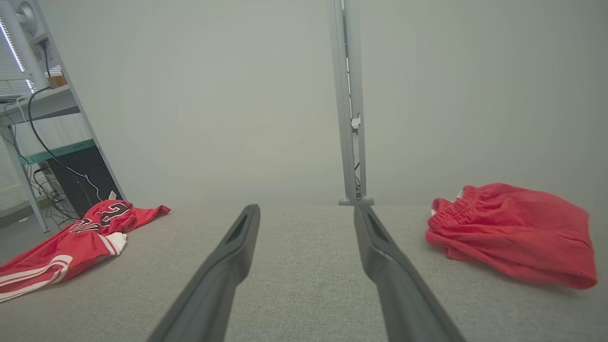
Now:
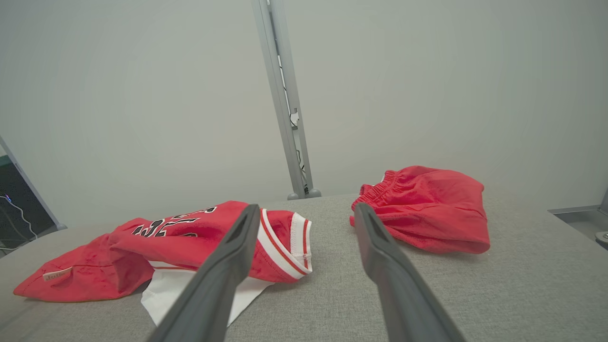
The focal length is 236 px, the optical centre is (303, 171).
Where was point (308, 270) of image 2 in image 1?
hidden
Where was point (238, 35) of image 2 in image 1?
[308, 39]
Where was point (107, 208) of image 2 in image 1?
[172, 193]
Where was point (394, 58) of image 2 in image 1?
[472, 65]
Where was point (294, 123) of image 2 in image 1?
[355, 128]
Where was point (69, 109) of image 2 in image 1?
[151, 101]
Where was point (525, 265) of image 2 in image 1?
out of view
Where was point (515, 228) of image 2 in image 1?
out of view
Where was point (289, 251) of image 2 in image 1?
hidden
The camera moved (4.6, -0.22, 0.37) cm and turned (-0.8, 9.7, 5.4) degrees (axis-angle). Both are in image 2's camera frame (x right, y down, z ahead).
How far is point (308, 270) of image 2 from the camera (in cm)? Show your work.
Match in image 1: hidden, so can't triangulate
Depth by eye ≈ 24.9 cm
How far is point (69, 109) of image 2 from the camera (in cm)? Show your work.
Match in image 1: (151, 101)
Lens distortion: too large to triangulate
Depth by eye ≈ 71.2 cm
